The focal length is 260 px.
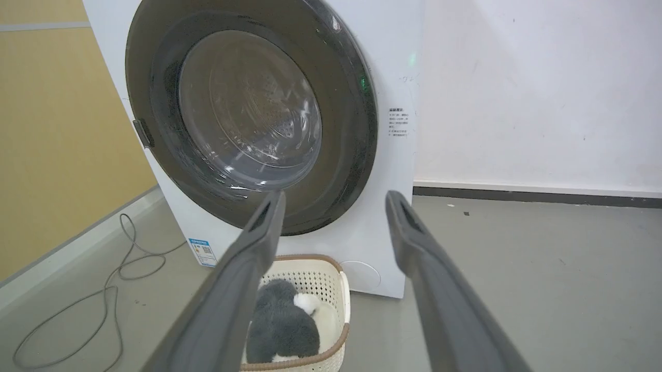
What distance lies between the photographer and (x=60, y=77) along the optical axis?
0.80 metres

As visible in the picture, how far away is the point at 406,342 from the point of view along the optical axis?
553 mm

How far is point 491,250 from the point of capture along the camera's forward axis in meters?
0.76

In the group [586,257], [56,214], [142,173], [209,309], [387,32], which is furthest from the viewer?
[142,173]

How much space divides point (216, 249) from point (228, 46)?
0.52 meters

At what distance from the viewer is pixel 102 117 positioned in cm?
93.7

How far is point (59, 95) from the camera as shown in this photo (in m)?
0.80

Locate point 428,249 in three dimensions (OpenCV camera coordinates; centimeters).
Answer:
(3.1, 2.1, 8.1)

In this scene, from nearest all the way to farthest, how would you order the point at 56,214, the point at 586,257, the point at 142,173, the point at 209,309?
1. the point at 209,309
2. the point at 586,257
3. the point at 56,214
4. the point at 142,173

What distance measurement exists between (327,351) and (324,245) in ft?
0.72

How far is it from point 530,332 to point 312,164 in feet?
2.00

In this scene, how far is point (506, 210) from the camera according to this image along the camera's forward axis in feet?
2.96

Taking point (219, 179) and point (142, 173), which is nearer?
point (219, 179)

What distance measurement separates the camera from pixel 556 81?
0.72m

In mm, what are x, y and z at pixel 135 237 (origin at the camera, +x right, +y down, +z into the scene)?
(-776, 210, 979)

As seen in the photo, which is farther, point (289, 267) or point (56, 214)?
point (56, 214)

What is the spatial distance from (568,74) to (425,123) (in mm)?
417

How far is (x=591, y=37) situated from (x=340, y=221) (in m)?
0.86

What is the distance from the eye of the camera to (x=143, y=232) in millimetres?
1010

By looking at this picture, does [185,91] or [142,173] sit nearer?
[185,91]

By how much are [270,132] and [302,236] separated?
0.24 meters

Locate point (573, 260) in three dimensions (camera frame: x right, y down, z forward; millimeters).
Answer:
(692, 215, 690)

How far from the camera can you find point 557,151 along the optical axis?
0.81 metres
